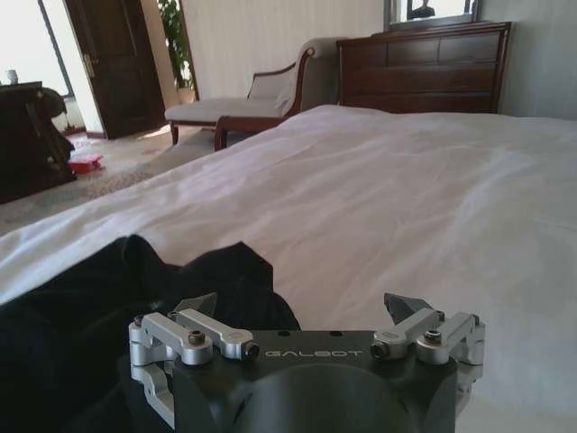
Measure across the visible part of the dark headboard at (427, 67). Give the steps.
Real span: about 108.8 cm
Edges: (340, 67), (503, 67)
Span in the image = 503 - 340 = 163 px
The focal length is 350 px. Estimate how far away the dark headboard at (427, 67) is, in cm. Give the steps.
Depth = focal length * real span / span in the image = 350 * 108.8 / 163 = 233.6 cm
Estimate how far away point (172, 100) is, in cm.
500.3
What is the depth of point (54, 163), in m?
3.014
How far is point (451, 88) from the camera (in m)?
2.358
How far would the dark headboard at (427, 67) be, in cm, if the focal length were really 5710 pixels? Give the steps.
Depth = focal length * real span / span in the image = 5710 * 108.8 / 163 = 3811.3 cm
